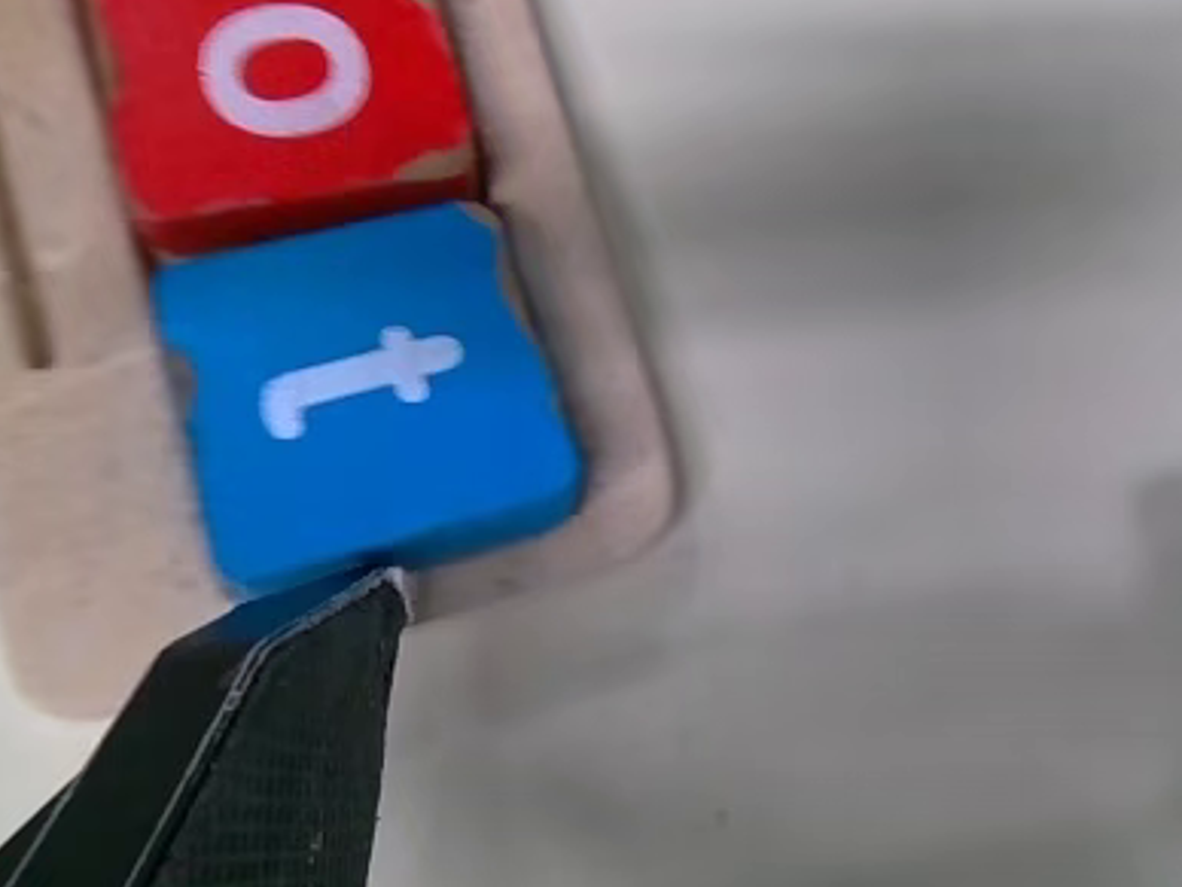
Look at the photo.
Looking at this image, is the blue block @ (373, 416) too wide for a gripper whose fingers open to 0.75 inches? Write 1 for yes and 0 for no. 1
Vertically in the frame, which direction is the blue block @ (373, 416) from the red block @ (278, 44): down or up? down
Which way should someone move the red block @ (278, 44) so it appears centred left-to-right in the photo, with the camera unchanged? right
